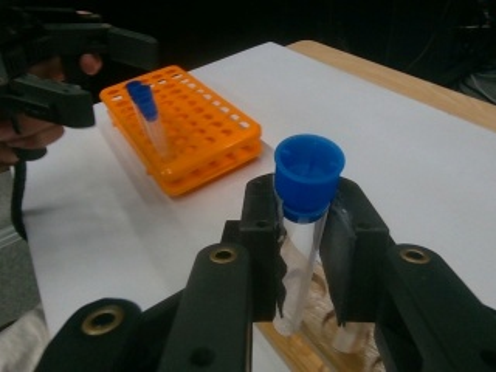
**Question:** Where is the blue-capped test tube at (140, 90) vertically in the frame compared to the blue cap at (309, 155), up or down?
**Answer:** Up

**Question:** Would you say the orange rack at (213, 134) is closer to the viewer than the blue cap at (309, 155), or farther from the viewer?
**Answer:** Farther

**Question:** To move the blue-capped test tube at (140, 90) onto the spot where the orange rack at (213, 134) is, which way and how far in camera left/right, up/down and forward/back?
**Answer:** Right: 5.6 cm, down: 2.9 cm, forward: 6.7 cm

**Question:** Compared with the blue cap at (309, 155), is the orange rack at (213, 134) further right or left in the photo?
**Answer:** Left

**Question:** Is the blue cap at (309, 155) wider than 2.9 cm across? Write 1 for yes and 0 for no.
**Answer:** 0

